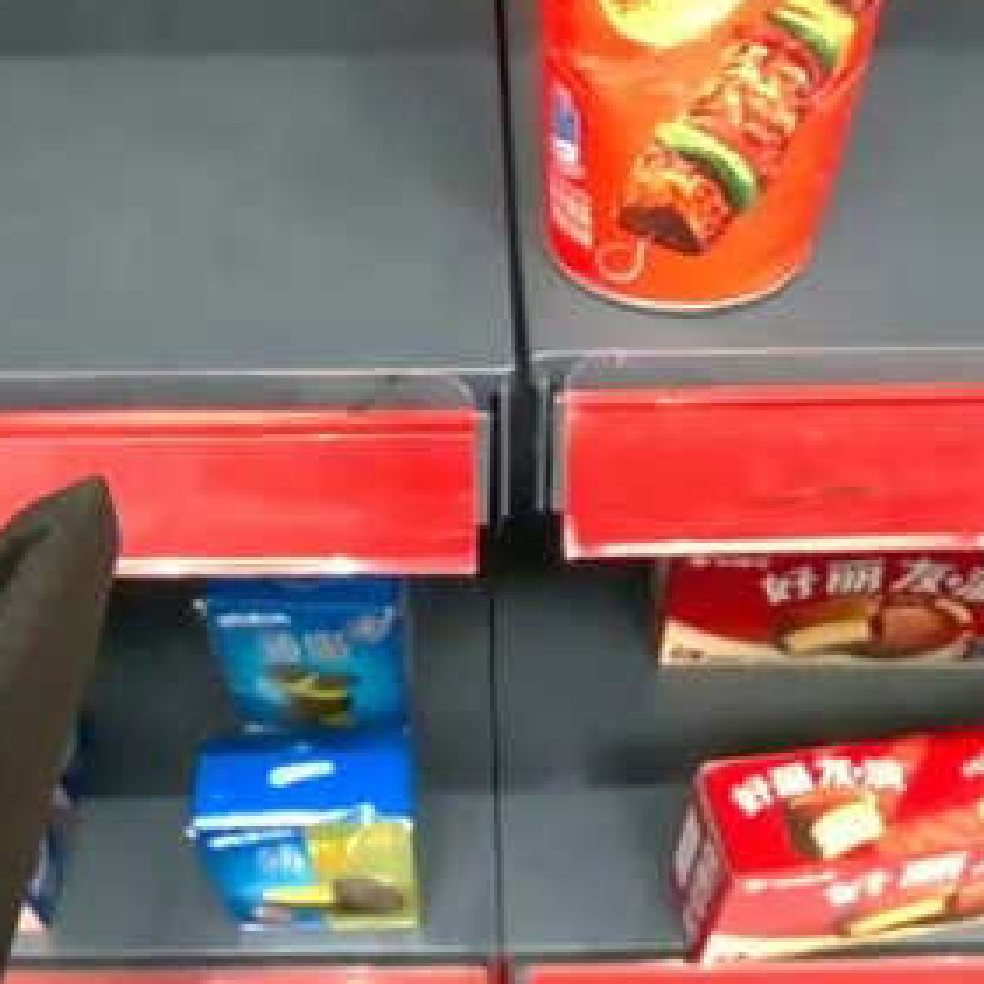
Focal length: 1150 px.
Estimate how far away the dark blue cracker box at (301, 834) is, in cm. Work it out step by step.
Actual size ≈ 9.7 cm
Opposite edges: (194, 839), (411, 829)
Size in the image = √((411 - 194)² + (839 - 829)²) = 217 px
Distance = focal length · actual size / size in the image = 1150 · 9.7 / 217 = 51.4 cm
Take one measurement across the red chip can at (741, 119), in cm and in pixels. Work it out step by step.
Actual size ≈ 6.5 cm
Opposite edges: (544, 119), (849, 119)
Size in the image = 849 - 544 = 305 px
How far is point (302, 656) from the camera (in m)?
0.59
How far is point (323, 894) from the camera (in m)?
0.56
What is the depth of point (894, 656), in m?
0.69
